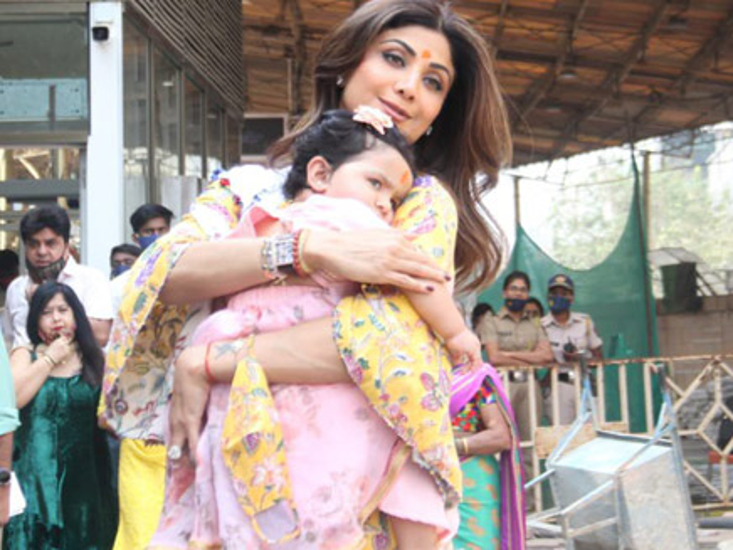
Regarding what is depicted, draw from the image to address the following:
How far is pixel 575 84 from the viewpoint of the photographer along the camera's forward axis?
21568mm

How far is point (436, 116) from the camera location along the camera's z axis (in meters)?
2.71

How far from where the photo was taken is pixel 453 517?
222 cm

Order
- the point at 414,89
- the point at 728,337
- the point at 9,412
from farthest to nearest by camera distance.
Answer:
the point at 728,337
the point at 9,412
the point at 414,89

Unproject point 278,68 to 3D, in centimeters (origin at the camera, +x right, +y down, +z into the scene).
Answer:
(-138, -324, 2284)

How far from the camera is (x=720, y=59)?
62.6ft

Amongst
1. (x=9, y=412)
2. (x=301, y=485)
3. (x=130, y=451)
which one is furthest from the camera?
(x=130, y=451)

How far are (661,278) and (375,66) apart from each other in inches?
763

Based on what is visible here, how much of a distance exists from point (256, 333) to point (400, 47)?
67 cm

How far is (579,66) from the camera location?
20.4 m

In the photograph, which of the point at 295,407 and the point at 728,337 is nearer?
the point at 295,407

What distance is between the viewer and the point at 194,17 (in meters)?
12.7

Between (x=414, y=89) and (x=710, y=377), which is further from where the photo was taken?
(x=710, y=377)

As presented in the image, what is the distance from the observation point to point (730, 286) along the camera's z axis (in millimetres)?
23833

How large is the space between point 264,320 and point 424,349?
25 centimetres

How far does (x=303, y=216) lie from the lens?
88.4 inches

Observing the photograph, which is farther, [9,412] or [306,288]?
[9,412]

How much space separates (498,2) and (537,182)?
10.1 metres

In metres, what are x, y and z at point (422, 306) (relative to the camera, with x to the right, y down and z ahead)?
(0.08, 0.05, 2.16)

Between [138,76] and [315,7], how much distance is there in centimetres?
943

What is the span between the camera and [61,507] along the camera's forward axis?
5.76 meters

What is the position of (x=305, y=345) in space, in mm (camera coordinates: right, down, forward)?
(-88, 102, 2103)

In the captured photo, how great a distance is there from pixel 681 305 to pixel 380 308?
63.4 feet
